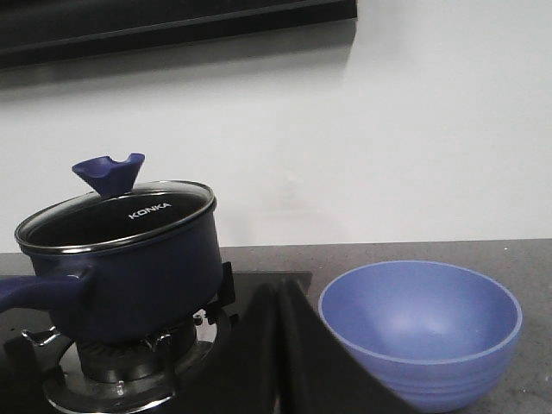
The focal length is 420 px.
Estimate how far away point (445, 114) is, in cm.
54.6
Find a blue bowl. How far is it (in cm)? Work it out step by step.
Position in the image: (429, 327)
Edge pixels: (355, 269), (499, 377)
Size in pixels = √((499 - 355)² + (377 - 269)²) = 180 px
Real size ≈ 14.7 cm
Depth = focal length × real size / size in pixels = 420 × 14.7 / 180 = 34.3 cm
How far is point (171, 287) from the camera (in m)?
0.346
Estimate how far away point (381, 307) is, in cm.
38.6
